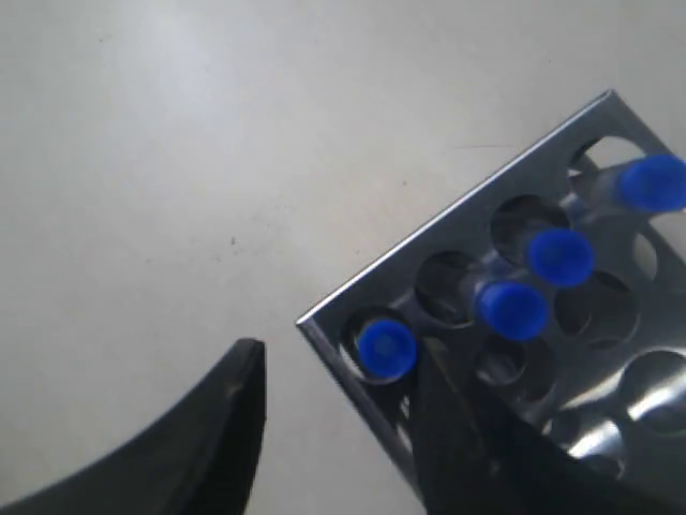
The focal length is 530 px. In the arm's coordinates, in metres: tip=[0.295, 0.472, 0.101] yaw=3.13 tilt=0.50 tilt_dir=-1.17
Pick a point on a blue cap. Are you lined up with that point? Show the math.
Blue cap: pixel (651, 185)
Where the gripper would land: (354, 363)
Offset right in the picture ≈ 0.064 m
Offset up in the picture ≈ 0.042 m
Picture right, in the arm's axes = (cos(yaw), sin(yaw)) = (cos(3.13), sin(3.13)) = (-1.000, 0.012)
Picture up, in the arm's axes = (-sin(yaw), cos(yaw)) = (-0.012, -1.000)
Move = offset right · picture right + offset up · picture up = 0.064 · (-1.000, 0.012) + 0.042 · (-0.012, -1.000) = (-0.065, -0.041) m
Goal = tip + move = (0.295, 0.472) + (-0.065, -0.041) = (0.230, 0.431) m
Length of the move = √((-0.065)² + (-0.041)²) = 0.077 m
Lined up (within 0.02 m)? 0.077 ≥ 0.02, so no
